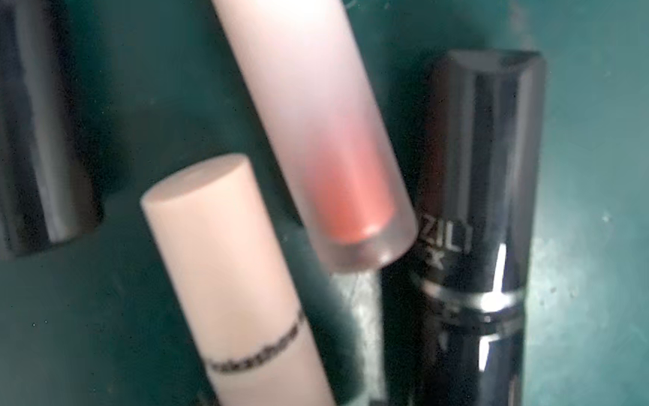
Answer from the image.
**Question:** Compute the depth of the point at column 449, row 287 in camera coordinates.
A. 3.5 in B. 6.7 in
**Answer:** A

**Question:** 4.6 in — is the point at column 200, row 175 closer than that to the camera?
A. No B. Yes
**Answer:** B

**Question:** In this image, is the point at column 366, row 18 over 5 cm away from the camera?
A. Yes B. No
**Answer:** A

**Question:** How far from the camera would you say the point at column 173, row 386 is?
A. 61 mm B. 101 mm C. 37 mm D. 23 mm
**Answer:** B

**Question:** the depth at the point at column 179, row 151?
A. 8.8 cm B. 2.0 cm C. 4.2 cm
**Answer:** A

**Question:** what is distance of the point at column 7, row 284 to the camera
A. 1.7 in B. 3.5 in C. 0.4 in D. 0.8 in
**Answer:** B

